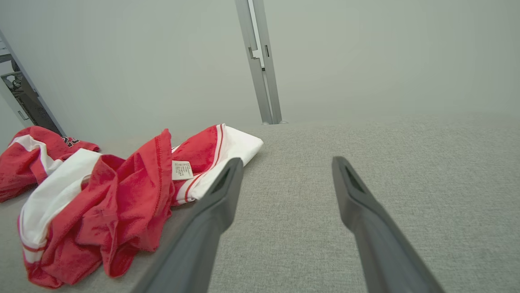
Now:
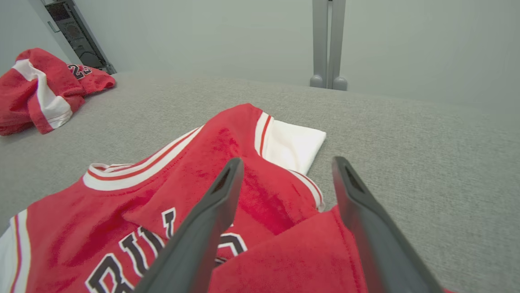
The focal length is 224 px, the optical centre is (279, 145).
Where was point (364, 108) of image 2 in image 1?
[295, 129]
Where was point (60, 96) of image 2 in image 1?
[59, 159]
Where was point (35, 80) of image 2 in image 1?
[36, 149]
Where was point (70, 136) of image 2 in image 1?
hidden
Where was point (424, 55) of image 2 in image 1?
[335, 97]
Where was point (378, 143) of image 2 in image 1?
[304, 144]
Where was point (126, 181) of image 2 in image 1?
hidden
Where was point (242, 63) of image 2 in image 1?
[203, 123]
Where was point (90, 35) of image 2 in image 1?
[52, 120]
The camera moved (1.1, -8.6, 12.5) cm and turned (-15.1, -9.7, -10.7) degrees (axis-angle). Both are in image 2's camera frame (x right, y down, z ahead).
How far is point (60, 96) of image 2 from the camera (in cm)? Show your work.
Match in image 1: (59, 159)
Lens distortion: too large to triangulate
Estimated depth ≈ 35.0 cm
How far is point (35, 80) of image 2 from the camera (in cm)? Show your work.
Match in image 1: (36, 149)
Lens distortion: too large to triangulate
Estimated depth ≈ 34.2 cm
